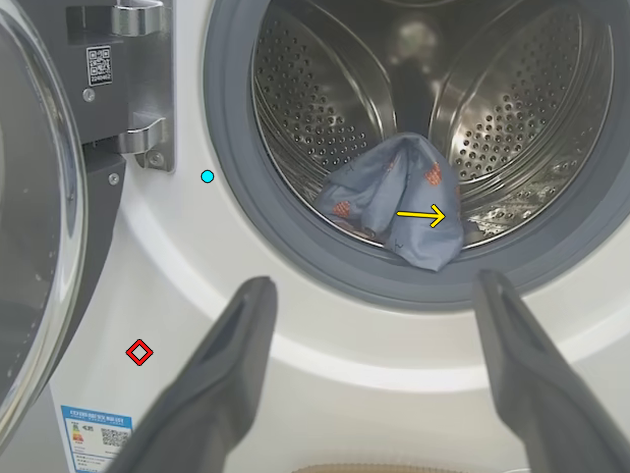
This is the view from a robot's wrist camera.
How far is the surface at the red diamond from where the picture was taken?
44.6 cm
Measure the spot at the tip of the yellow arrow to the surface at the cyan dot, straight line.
20.4 cm
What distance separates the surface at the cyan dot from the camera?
36.7 cm
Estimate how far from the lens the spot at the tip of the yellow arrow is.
43.6 cm
